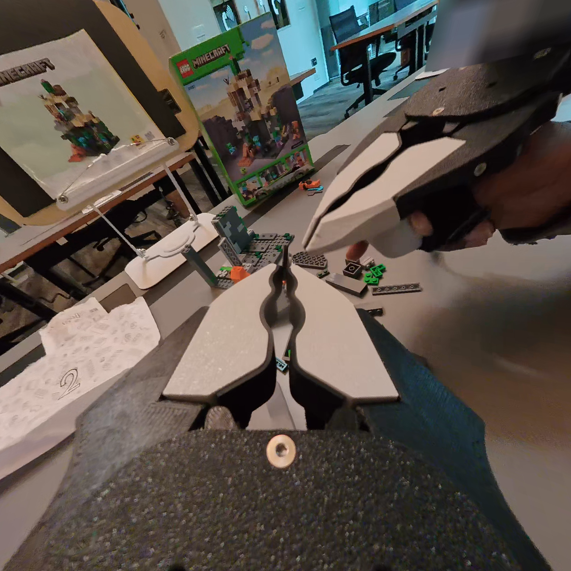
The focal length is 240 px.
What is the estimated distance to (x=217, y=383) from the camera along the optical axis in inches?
2.60

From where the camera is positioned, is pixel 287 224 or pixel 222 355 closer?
pixel 222 355

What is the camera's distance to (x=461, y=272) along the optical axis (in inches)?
9.82

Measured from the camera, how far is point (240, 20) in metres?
4.03

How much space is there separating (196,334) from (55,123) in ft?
1.62

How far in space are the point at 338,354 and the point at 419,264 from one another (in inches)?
9.67

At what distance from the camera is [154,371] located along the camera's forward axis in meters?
0.07

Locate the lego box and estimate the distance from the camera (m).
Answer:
(247, 123), 0.471 m

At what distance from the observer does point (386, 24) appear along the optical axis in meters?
2.32

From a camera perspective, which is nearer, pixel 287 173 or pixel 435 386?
pixel 435 386

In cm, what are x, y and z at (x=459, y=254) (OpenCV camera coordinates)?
(19.2, -3.3, 26.6)

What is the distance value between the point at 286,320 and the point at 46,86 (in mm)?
490

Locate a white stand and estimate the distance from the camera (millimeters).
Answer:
(172, 247), 504 millimeters

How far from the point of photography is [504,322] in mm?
202

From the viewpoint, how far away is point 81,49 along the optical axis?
1.213 ft

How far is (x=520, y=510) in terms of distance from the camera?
13.3 cm

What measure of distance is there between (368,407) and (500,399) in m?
0.18

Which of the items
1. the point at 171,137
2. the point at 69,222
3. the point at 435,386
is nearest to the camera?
the point at 435,386

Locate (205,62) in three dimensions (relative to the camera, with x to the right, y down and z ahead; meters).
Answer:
(-0.135, -0.375, 0.405)
